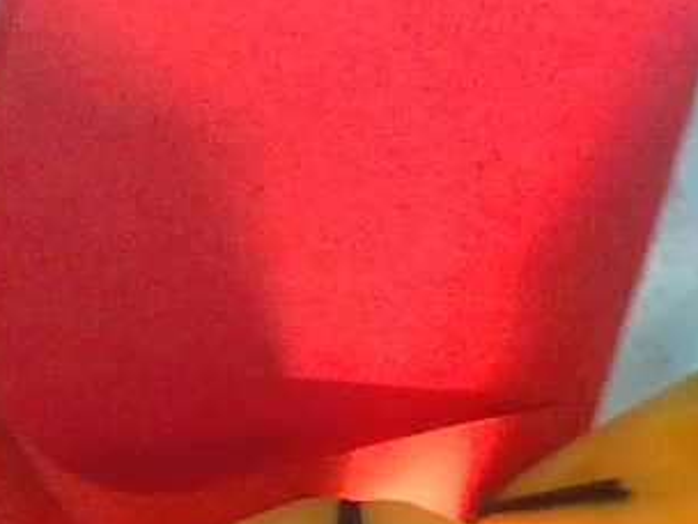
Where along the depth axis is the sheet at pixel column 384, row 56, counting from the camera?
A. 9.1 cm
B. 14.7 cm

A

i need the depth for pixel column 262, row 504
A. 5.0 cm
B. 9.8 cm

B

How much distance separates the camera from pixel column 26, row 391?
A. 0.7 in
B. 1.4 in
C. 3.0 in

C

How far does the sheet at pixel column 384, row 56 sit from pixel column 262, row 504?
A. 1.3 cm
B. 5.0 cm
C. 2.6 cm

B

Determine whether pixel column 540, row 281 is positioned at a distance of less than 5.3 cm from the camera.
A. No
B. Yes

A

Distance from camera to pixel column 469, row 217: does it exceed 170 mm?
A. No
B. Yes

A

